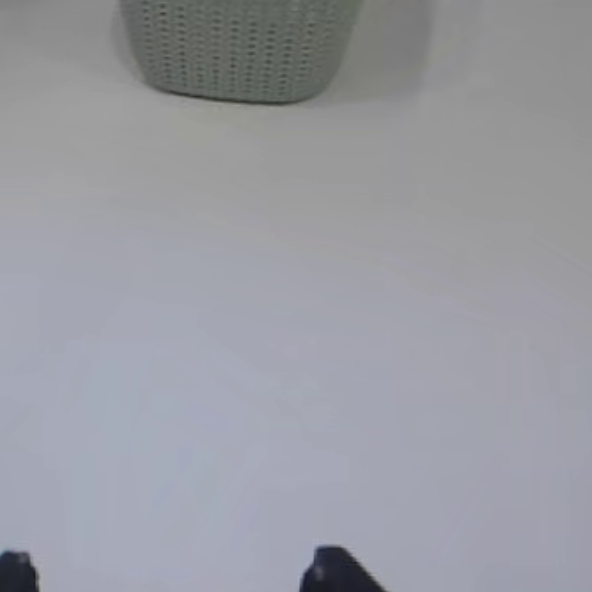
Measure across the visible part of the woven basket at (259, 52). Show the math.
Physical span ≈ 12.8 cm
Edge pixels: (133, 51), (344, 51)
Span in pixels = 344 - 133 = 211 px
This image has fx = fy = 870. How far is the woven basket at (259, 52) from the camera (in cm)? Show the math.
Distance from the camera = focal length × physical span / span in pixels = 870 × 12.8 / 211 = 52.8 cm
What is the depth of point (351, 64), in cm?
57.0
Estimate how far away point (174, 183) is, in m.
0.500
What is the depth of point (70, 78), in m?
0.568
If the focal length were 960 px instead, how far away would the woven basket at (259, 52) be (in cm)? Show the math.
Distance from the camera = focal length × physical span / span in pixels = 960 × 12.8 / 211 = 58.2 cm
